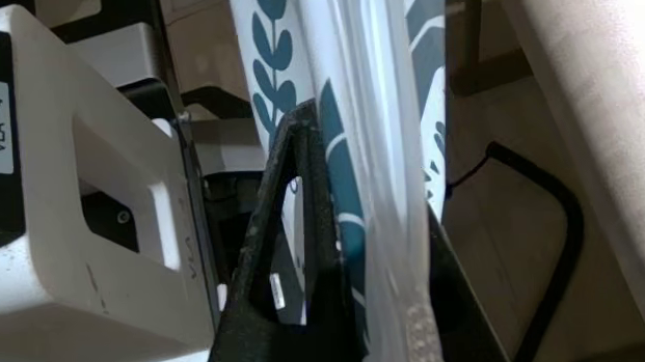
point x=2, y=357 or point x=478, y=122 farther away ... point x=478, y=122
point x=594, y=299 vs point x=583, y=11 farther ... point x=594, y=299
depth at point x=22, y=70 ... 27.9 centimetres
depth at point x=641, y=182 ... 27.6 centimetres
